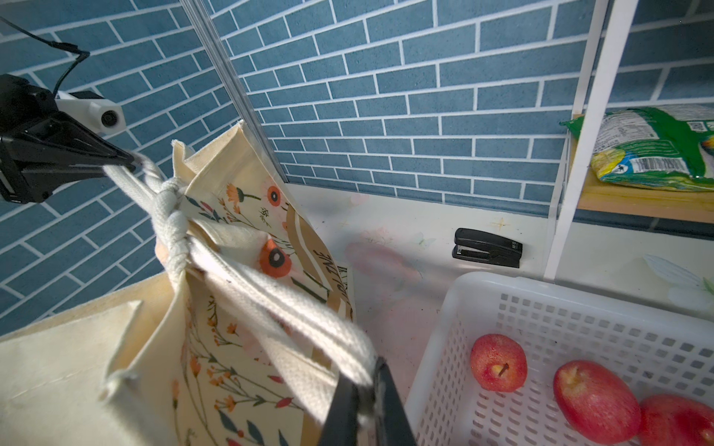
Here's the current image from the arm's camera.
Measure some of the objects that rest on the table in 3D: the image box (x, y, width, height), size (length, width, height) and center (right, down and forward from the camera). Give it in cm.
1. black stapler: [452, 228, 71, 40], [10.1, 2.7, 4.7], [21.2, 4.1, 41.2] cm

